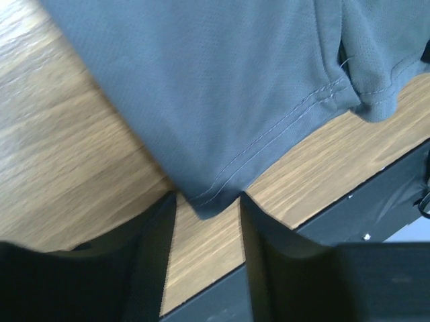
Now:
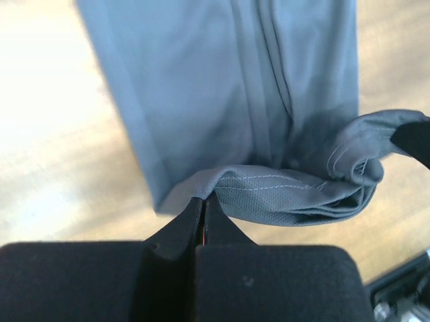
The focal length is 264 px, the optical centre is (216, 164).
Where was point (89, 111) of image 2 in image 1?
out of view
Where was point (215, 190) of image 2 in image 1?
moved
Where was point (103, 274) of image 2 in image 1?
on the gripper
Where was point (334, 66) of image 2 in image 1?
out of view
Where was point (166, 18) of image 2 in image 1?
out of view
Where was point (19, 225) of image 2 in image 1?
out of view
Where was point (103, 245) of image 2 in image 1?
on the gripper
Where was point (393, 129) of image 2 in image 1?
out of view
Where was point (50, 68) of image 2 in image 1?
out of view
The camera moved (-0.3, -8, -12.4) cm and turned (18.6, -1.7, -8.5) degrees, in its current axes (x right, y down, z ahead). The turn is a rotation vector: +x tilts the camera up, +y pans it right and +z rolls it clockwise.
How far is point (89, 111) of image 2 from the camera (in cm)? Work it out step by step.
In image 1: out of view, so can't triangulate
Depth ≈ 18.7 cm
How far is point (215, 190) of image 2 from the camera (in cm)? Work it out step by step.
In image 1: it moved, so can't triangulate
Depth ≈ 15.4 cm
